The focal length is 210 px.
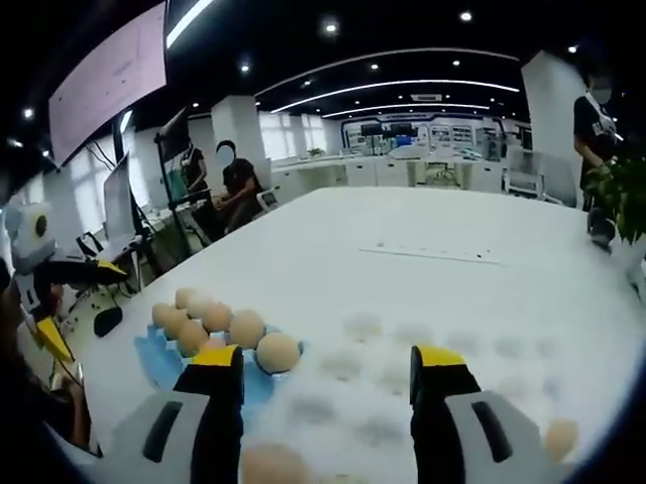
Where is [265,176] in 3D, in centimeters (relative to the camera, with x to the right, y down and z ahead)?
(-63.6, -76.4, 207.8)

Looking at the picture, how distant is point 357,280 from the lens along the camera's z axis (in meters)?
0.329

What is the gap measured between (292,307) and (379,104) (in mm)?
6862

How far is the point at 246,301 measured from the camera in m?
0.319

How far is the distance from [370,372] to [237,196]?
6.382 feet

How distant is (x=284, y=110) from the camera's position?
5271 millimetres

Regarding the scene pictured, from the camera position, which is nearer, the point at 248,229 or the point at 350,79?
the point at 248,229

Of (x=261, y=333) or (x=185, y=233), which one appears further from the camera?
(x=185, y=233)

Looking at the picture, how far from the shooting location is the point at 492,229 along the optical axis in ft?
1.337

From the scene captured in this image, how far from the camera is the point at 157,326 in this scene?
0.219 metres

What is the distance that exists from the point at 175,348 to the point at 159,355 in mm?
35

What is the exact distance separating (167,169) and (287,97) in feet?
14.665

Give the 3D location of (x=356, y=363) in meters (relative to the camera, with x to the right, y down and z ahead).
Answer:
(0.027, 0.101, 0.168)

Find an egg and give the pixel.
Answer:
(271,466)

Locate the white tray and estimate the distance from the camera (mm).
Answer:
(389, 379), 148 mm

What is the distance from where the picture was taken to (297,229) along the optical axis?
23.01 inches

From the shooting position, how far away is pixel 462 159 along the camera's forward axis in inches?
82.25

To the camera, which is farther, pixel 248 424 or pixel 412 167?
pixel 412 167

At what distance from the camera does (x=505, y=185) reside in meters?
1.734
